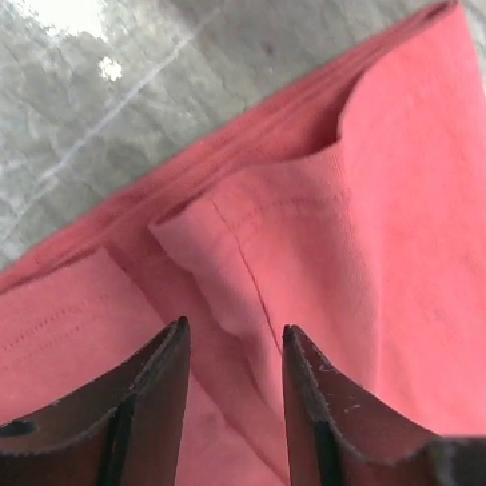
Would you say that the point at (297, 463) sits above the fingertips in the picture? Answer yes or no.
no
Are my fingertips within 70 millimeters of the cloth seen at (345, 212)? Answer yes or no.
yes
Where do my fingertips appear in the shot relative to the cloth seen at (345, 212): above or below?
below
